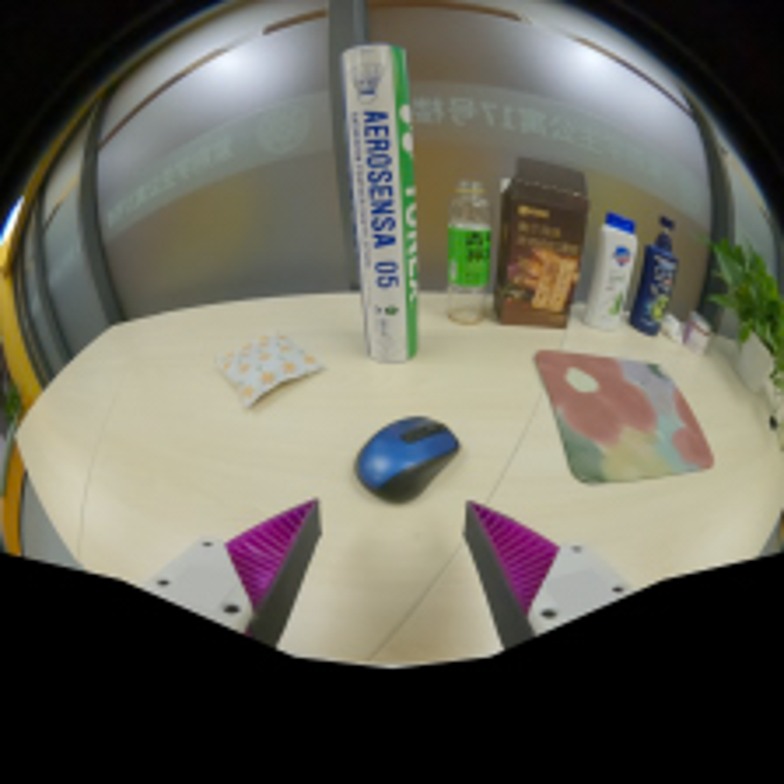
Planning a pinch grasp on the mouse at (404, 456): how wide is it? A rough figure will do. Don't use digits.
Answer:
Fifty-five millimetres
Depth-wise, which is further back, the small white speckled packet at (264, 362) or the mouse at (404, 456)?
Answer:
The small white speckled packet
